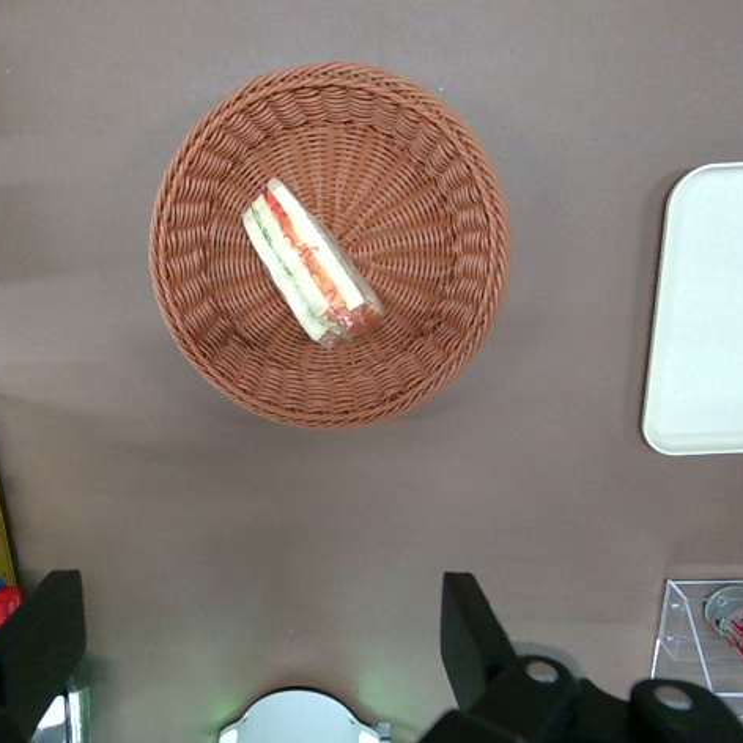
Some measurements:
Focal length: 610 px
(1) How far must the end effector travel sideways and vertically to aim directly at the wicker basket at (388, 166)?
Solution: 7.7cm right, then 17.6cm up
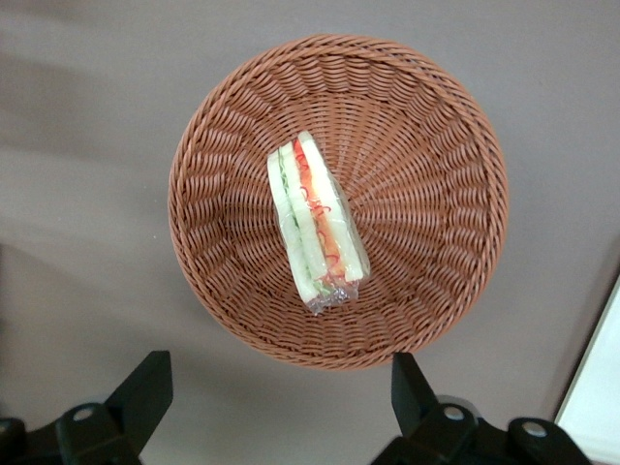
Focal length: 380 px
(2) How far must the end effector travel sideways and vertically to aim directly at the wicker basket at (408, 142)?
Solution: 10.1cm right, then 10.7cm up
